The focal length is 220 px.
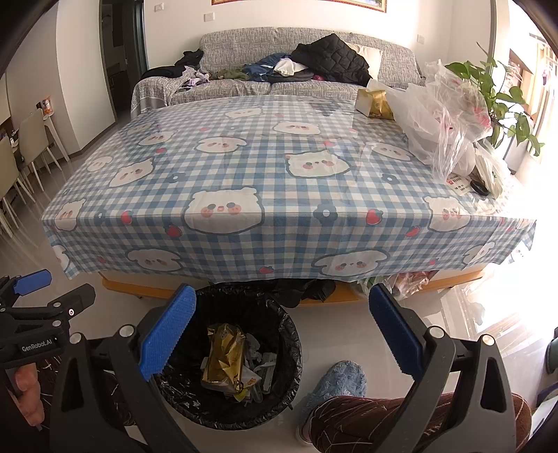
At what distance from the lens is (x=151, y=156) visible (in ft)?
1.178

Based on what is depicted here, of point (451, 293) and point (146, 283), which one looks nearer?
point (146, 283)

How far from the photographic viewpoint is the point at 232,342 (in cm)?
42.8

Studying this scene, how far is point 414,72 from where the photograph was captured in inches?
50.70

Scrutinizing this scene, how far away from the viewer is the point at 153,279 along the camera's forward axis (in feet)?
1.447

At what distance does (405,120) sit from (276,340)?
561mm

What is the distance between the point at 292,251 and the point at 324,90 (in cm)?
111.7

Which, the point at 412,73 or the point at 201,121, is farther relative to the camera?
the point at 412,73

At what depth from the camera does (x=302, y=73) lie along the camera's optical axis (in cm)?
114.2

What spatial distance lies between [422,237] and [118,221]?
0.466m

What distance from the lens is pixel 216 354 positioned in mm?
407

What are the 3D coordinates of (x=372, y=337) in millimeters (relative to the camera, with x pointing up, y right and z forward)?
(-340, 271, 560)

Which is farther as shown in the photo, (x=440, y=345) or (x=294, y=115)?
(x=294, y=115)

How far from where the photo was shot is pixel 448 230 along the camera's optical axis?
27.9 cm

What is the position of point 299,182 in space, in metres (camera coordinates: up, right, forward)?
(0.061, 0.020, 0.294)

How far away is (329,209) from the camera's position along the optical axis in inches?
10.15

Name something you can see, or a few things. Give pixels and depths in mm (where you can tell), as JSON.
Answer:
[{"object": "tissue box", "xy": [373, 103], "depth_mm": 490}, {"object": "blue checked bear cloth", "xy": [265, 174], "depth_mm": 305}, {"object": "plant", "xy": [515, 95]}, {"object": "gold foil wrapper", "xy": [223, 352], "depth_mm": 412}, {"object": "black-lined trash bin", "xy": [289, 352], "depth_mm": 318}]

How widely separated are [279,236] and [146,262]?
0.253 meters
